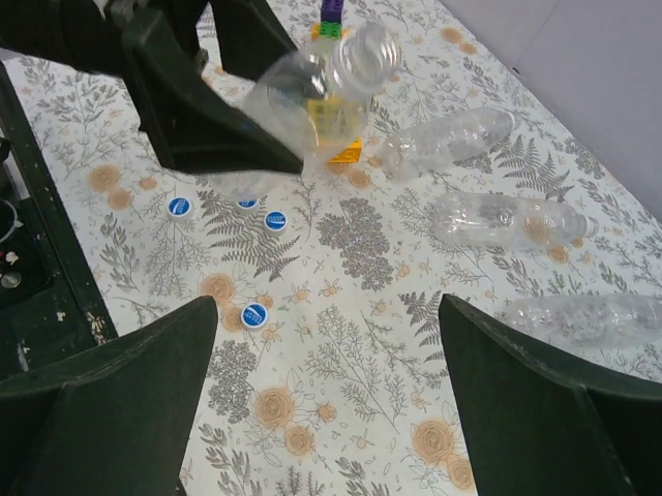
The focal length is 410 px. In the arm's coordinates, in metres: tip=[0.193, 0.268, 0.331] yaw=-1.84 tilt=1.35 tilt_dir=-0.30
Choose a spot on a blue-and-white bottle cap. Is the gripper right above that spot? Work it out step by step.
Blue-and-white bottle cap: pixel (253, 314)
Going straight down, the gripper lands at: (300, 405)
Gap right in the picture: about -0.055 m
Gap up in the picture: about 0.092 m
Picture right, in the arm's axes = (cos(yaw), sin(yaw)) = (cos(-1.84), sin(-1.84)) = (-0.266, -0.964)
Picture up, in the arm's axes = (-sin(yaw), cos(yaw)) = (0.964, -0.266)
Move = gap right * picture right + gap up * picture up = -0.055 * (-0.266, -0.964) + 0.092 * (0.964, -0.266) = (0.103, 0.029) m
New position = tip + move = (0.193, 0.268) + (0.103, 0.029) = (0.296, 0.297) m
Distance to move = sqrt(0.103^2 + 0.029^2) = 0.107 m
Lined up (within 0.02 m)? 0.107 >= 0.02, so no
